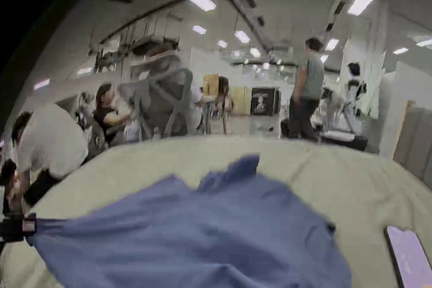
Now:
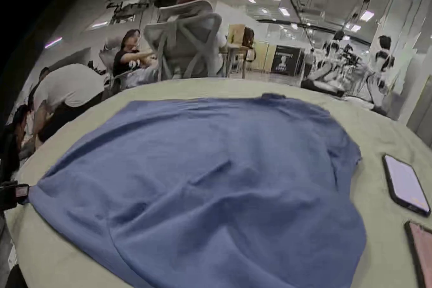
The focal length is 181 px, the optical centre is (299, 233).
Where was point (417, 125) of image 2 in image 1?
[405, 157]
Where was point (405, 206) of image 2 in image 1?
out of view
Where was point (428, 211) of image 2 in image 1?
out of view
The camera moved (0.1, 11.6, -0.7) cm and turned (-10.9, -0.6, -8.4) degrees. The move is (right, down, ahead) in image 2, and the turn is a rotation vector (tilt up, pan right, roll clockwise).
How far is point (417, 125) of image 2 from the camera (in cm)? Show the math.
Match in image 1: (405, 157)
Lens distortion: too large to triangulate
Estimated depth: about 68.3 cm
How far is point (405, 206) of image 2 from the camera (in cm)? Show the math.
Match in image 1: out of view, so can't triangulate
Estimated depth: about 23.4 cm
